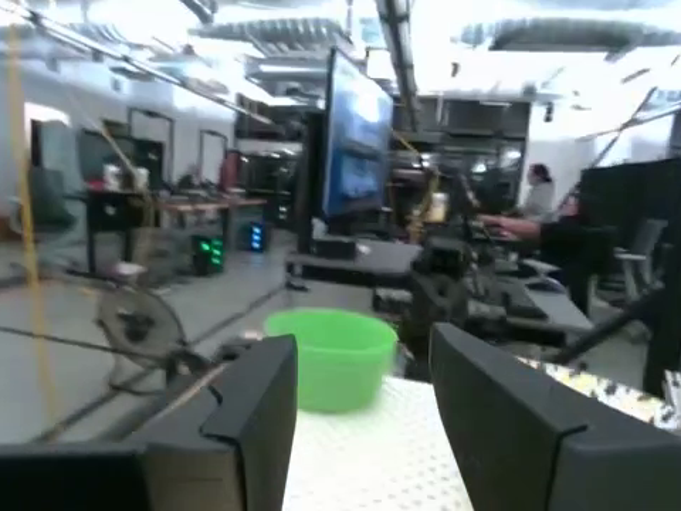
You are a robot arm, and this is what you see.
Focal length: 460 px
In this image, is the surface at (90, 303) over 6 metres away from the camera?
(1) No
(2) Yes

(1)

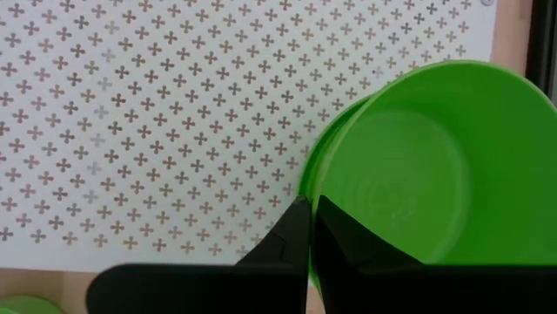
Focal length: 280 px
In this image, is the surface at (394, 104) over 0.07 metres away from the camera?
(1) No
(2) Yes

(2)

